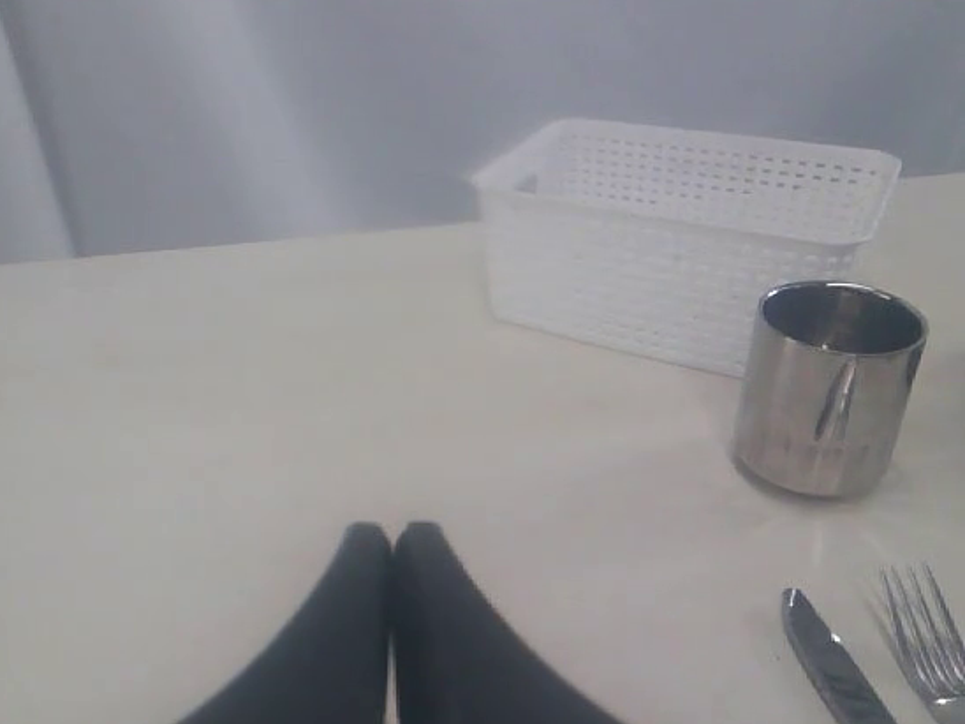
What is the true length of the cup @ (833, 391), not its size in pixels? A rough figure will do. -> 97 millimeters
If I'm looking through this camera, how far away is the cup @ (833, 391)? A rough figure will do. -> 364 millimeters
